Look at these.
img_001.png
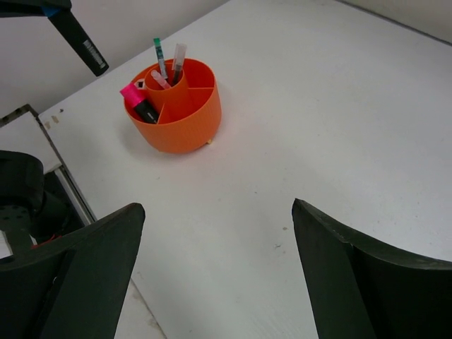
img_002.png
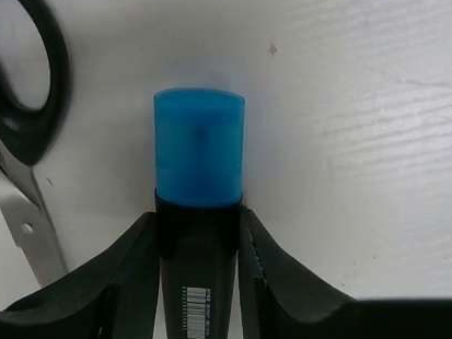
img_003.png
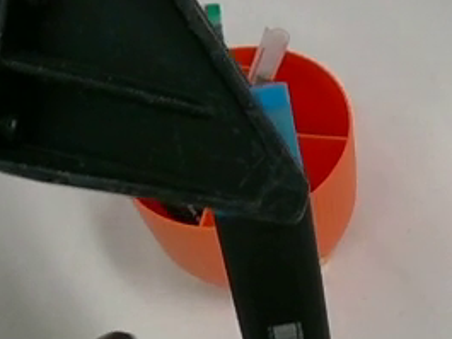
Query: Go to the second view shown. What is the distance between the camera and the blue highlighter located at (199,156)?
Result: 12 centimetres
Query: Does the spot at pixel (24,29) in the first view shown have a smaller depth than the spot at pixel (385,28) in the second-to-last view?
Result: no
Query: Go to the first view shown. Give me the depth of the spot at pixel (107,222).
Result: 11 centimetres
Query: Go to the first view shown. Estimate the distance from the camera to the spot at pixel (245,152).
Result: 46 centimetres
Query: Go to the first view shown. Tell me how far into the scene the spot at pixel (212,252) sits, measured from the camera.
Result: 39 centimetres
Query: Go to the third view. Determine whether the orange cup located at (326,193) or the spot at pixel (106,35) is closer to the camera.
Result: the spot at pixel (106,35)
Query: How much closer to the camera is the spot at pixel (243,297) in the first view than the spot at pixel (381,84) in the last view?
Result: 20 centimetres
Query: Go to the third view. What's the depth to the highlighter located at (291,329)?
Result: 19 centimetres
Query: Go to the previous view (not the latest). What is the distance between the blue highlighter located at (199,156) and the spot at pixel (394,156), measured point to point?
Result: 6 centimetres
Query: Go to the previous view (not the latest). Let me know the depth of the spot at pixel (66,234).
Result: 16 centimetres
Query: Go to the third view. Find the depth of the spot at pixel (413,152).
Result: 50 centimetres
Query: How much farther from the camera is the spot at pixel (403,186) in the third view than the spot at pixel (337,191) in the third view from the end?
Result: 8 centimetres
